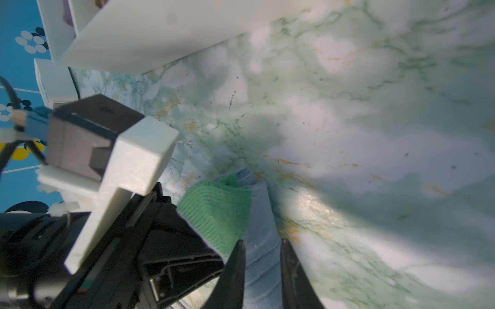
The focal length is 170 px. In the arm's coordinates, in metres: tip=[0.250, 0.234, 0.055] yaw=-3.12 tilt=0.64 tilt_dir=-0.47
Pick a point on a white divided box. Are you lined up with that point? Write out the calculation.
White divided box: at (128, 37)
Where the gripper would land, going straight down: (290, 211)
Error right in the picture: about -0.100 m
Error up in the picture: about 0.117 m
Picture right, in the arm's axes = (cos(yaw), sin(yaw)) = (cos(-3.12), sin(-3.12)) = (-1.000, -0.022)
Picture up, in the arm's axes = (-sin(yaw), cos(yaw)) = (0.022, -1.000)
Move = error right * picture right + error up * picture up = -0.100 * (-1.000, -0.022) + 0.117 * (0.022, -1.000) = (0.103, -0.115) m
Goal = tip + move = (0.250, 0.234) + (0.103, -0.115) = (0.353, 0.119) m
Distance to move = sqrt(0.103^2 + (-0.115)^2) = 0.154 m
Lined up (within 0.02 m)? 0.154 >= 0.02, so no
